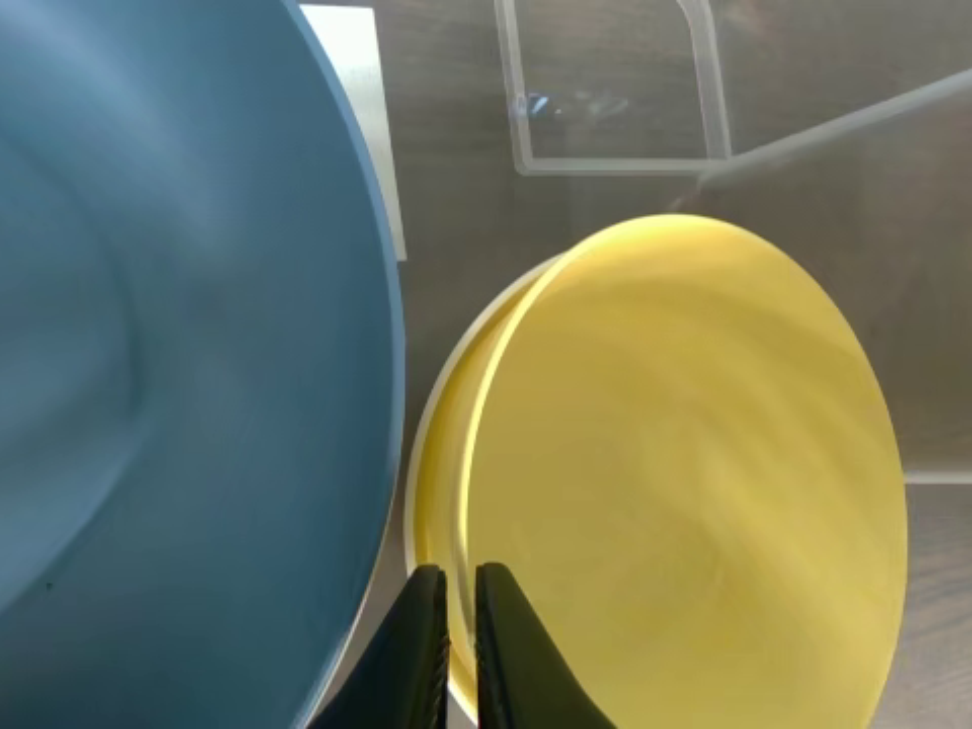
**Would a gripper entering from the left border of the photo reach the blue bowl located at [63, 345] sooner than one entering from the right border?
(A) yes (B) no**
(A) yes

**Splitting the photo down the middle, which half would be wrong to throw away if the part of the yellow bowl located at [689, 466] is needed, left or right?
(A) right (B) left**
(A) right

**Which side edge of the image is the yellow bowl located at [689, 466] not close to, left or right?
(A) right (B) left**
(B) left

